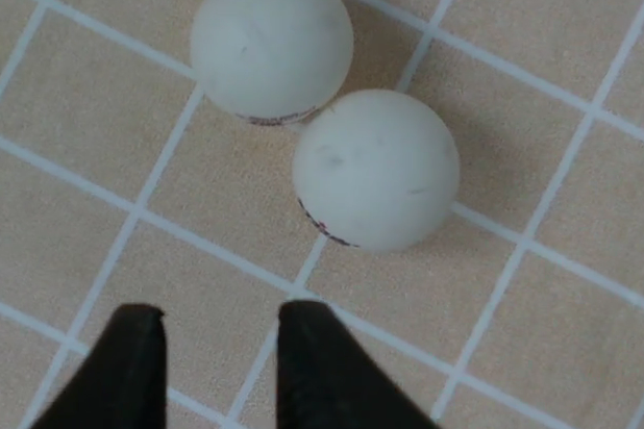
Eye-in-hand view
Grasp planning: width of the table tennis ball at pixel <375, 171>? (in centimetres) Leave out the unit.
3.8
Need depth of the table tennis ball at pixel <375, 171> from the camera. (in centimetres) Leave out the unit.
21.3
